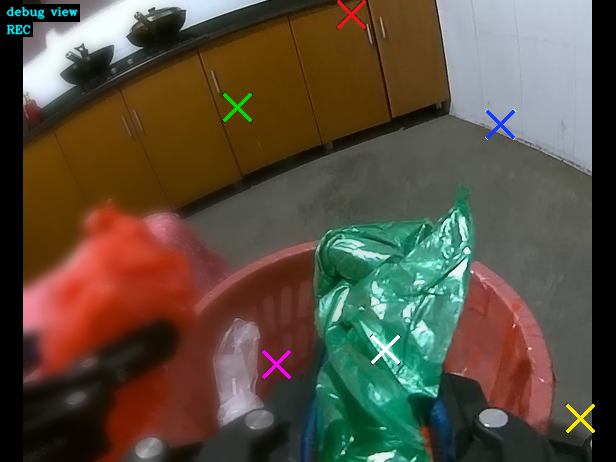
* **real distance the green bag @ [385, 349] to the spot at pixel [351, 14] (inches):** 69.4
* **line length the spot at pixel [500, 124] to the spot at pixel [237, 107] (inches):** 47.6
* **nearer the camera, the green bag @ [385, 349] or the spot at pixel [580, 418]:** green bag @ [385, 349]
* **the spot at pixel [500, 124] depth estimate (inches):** 59.7
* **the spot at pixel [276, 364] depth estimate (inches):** 13.9
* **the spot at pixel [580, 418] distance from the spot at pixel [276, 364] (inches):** 23.4
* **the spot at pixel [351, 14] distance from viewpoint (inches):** 59.5
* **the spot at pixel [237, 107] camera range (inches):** 63.3
